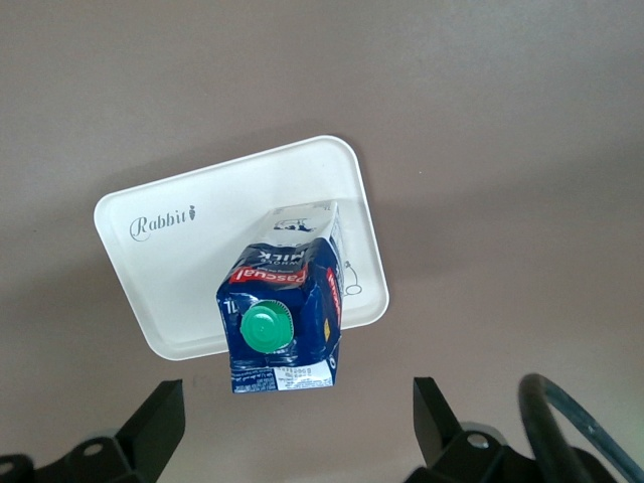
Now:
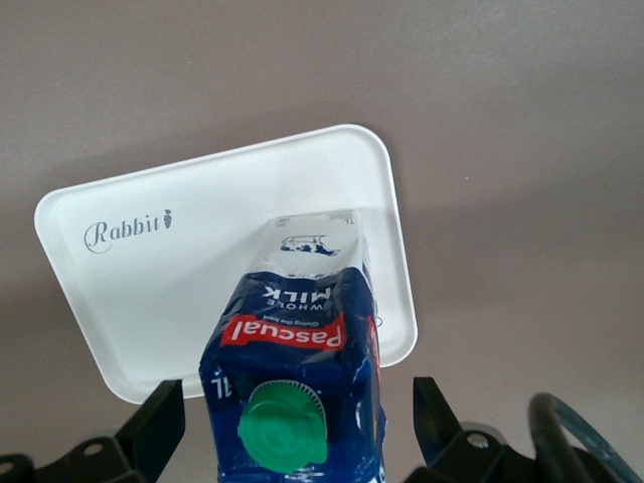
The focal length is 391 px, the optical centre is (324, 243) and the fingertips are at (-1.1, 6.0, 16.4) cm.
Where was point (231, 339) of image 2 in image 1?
[236, 279]
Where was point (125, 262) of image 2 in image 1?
[160, 247]
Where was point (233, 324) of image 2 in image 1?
[238, 271]
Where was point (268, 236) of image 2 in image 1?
[266, 221]
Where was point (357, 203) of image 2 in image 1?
[336, 195]
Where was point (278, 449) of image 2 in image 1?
[263, 338]
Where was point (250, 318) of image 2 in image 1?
[248, 268]
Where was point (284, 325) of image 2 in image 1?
[270, 272]
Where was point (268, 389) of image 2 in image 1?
[258, 306]
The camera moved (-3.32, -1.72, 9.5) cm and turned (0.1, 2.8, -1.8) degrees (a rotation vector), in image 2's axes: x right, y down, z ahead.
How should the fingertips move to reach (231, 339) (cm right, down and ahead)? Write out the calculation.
Same point in image 1: (236, 279)
Lens distortion: small
Corrected for the turn = (236, 279) rotated by (-0.1, -2.8, 1.8) degrees = (215, 277)
Disparity in y = 277 - 339 = -62 px
Pixels from centre = 277 - 243 = 34 px
Depth = (focal length · move down - pixels from centre · move ahead) / disparity = (391 · (-1.72) - 34 · 9.5) / (-62) = (-672.52 - 323) / (-62) = -995.52 / (-62) = 16.1 cm
Right of the camera = (x - centre x) · depth / focal length = (231 - 324) · 16.1 / 391 = -3.8 cm
Down from the camera = (y - centre y) · depth / focal length = (339 - 243) · 16.1 / 391 = 4.0 cm
From the fingertips = (right, down, depth) - fingertips = (-3.8, 4.0, 16.1) - (-1.1, 6.0, 16.4) = (-2.7, -2.0, -0.3) cm
Between the fingers? no
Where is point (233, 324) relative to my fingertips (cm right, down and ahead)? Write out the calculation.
Same point in image 1: (238, 271)
Lens distortion: small
Corrected for the turn = (238, 271) rotated by (-0.1, -2.8, 1.8) degrees = (217, 269)
Disparity in y = 269 - 324 = -55 px
Pixels from centre = 269 - 243 = 26 px
Depth = (focal length · move down - pixels from centre · move ahead) / disparity = (391 · (-1.72) - 26 · 9.5) / (-55) = (-672.52 - 247) / (-55) = -919.52 / (-55) = 16.7 cm
Right of the camera = (x - centre x) · depth / focal length = (233 - 324) · 16.7 / 391 = -3.9 cm
Down from the camera = (y - centre y) · depth / focal length = (324 - 243) · 16.7 / 391 = 3.5 cm
From the fingertips = (right, down, depth) - fingertips = (-3.9, 3.5, 16.7) - (-1.1, 6.0, 16.4) = (-2.8, -2.5, 0.3) cm
Between the fingers? no
